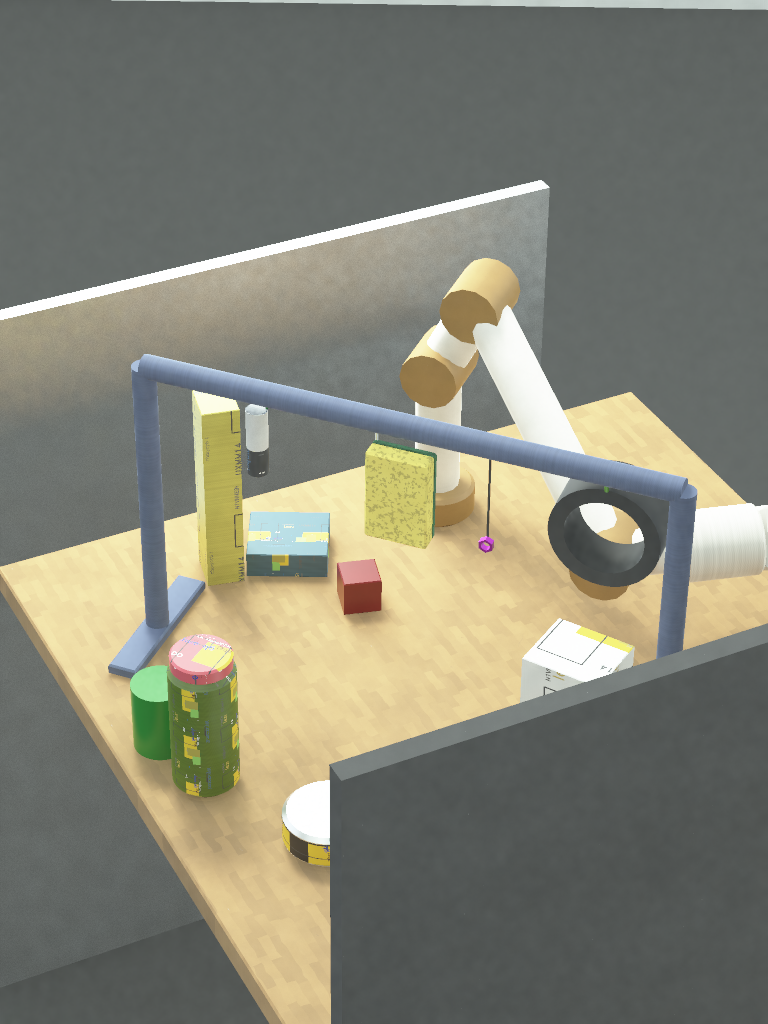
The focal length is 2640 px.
### Depth-wise, which is further back, the point at [738, 489] or the sponge seen at [400, 493]?
point at [738, 489]

### Depth-wise, which is further back, the cylinder seen at [151, 713] or the point at [177, 122]?
point at [177, 122]

### how far apart the cylinder seen at [151, 713] and the box seen at [218, 488]
[m]
0.29

### Check whether the distance from the camera to the box seen at [218, 488] is below 4 metres. Yes or no?
Yes.

### In this photo, does the point at [695, 560] lie less than 6 metres from the point the shot was taken from? Yes or no?
Yes.

